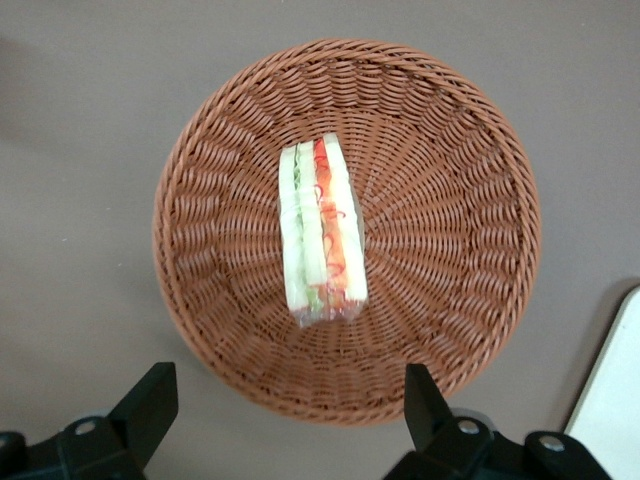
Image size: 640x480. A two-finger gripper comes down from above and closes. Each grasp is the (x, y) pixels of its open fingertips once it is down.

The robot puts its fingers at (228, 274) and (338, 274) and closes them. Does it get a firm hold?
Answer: No

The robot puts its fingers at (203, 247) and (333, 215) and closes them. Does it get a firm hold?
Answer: No

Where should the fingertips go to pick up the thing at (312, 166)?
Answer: [[255, 250], [386, 216]]

